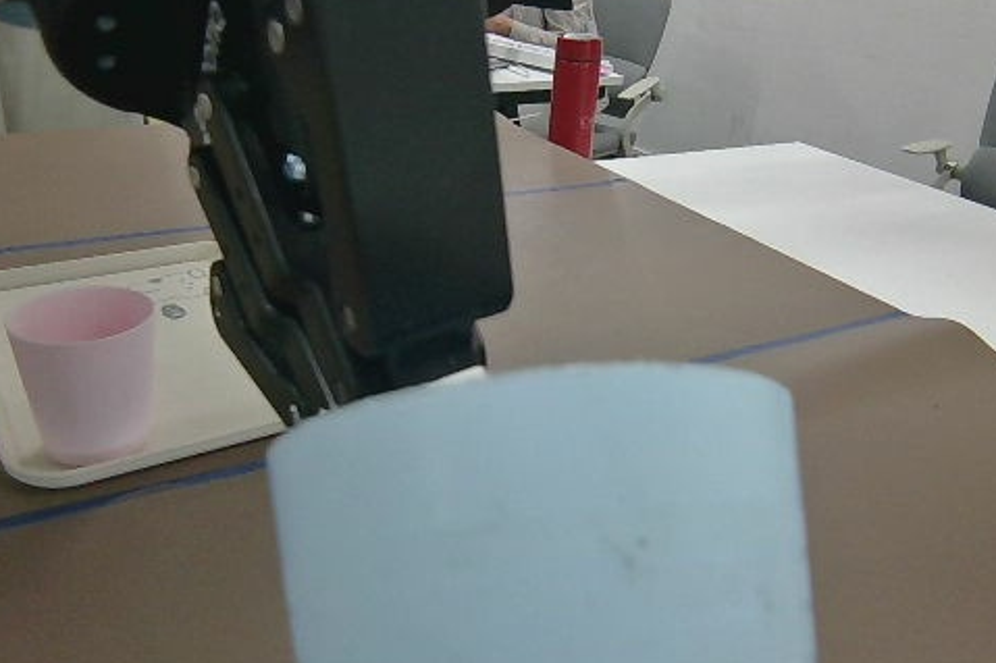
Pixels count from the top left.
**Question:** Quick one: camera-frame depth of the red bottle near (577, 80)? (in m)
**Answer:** Around 1.32 m

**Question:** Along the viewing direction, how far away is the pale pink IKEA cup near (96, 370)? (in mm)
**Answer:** Around 516 mm

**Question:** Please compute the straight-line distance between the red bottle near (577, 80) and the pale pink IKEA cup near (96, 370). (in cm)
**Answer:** Around 93 cm

